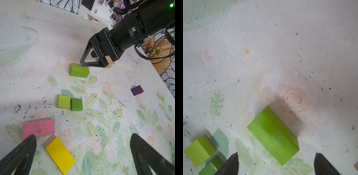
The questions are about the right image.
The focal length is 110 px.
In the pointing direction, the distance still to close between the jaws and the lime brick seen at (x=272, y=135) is 3.3 centimeters.
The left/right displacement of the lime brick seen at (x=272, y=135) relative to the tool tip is 0.3 centimeters to the left.
